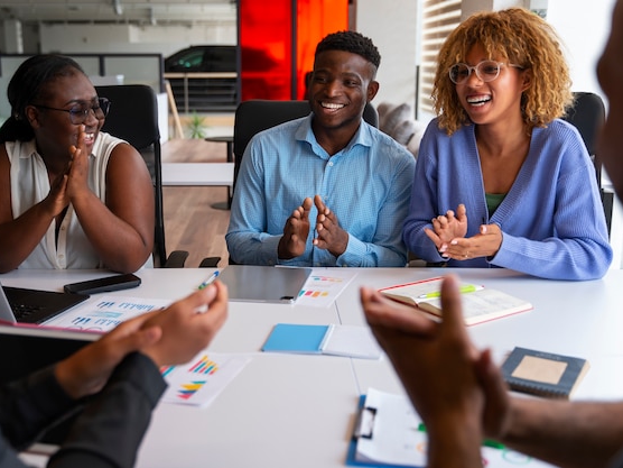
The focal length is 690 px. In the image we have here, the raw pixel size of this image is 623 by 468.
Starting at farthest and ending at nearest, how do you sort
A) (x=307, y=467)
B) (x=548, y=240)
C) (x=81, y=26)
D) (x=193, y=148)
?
(x=81, y=26), (x=193, y=148), (x=548, y=240), (x=307, y=467)

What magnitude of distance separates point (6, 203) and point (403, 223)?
124 centimetres

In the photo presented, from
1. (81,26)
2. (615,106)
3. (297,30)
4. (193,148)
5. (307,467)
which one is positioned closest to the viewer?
(615,106)

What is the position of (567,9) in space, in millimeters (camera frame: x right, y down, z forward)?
(1447, -1266, 3889)

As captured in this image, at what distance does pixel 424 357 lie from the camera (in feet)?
2.61

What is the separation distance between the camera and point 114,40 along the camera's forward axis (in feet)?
76.4

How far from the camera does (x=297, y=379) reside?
1.33 meters

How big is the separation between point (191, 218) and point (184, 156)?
12.1ft

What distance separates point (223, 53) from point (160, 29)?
413 inches

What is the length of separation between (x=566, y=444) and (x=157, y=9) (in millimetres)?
21363

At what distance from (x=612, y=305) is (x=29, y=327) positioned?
54.4 inches

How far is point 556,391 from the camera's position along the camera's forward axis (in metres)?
1.24

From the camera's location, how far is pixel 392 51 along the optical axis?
6.90 meters

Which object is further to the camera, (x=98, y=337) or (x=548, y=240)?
(x=548, y=240)

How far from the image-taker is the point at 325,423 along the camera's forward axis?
3.82 ft

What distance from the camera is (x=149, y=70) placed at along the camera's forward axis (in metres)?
10.5

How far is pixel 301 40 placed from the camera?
7.21m

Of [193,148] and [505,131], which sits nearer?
[505,131]

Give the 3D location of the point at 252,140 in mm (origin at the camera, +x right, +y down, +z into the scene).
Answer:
(-203, -322, 2401)

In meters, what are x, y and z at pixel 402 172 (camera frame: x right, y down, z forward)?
(0.31, -0.21, 2.35)

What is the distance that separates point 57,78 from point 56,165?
269 mm

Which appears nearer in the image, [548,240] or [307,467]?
[307,467]

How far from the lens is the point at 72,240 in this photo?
2.10m
